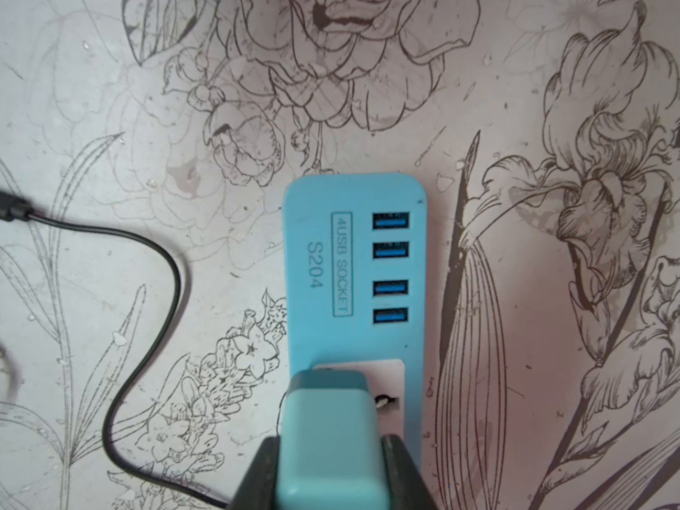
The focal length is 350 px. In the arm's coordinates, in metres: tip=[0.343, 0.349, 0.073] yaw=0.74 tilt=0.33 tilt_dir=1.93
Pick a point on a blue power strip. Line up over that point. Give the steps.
Blue power strip: pixel (353, 274)
Going straight down, the gripper lands at: (332, 458)
Offset right in the picture ≈ 0.010 m
Offset up in the picture ≈ 0.041 m
Picture right, in the arm's axes = (cos(yaw), sin(yaw)) = (cos(0.74), sin(0.74)) = (0.738, 0.674)
Picture up, in the arm's axes = (-sin(yaw), cos(yaw)) = (-0.674, 0.738)
Move = offset right · picture right + offset up · picture up = 0.010 · (0.738, 0.674) + 0.041 · (-0.674, 0.738) = (-0.020, 0.037) m
Target = tip + move = (0.343, 0.349) + (-0.020, 0.037) = (0.323, 0.386) m
Distance to move = √((-0.020)² + 0.037²) = 0.042 m
Lined up before moving (within 0.02 m)? 0.042 ≥ 0.02, so no
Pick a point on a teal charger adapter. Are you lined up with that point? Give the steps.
Teal charger adapter: pixel (327, 427)
Going straight down, the gripper lands at: (332, 458)
Offset right in the picture ≈ -0.002 m
Offset up in the picture ≈ 0.011 m
Picture right, in the arm's axes = (cos(yaw), sin(yaw)) = (cos(0.74), sin(0.74)) = (0.738, 0.674)
Picture up, in the arm's axes = (-sin(yaw), cos(yaw)) = (-0.674, 0.738)
Move = offset right · picture right + offset up · picture up = -0.002 · (0.738, 0.674) + 0.011 · (-0.674, 0.738) = (-0.009, 0.007) m
Target = tip + move = (0.343, 0.349) + (-0.009, 0.007) = (0.334, 0.356) m
Distance to move = √((-0.009)² + 0.007²) = 0.011 m
Lined up (within 0.02 m)? 0.011 < 0.02, so yes
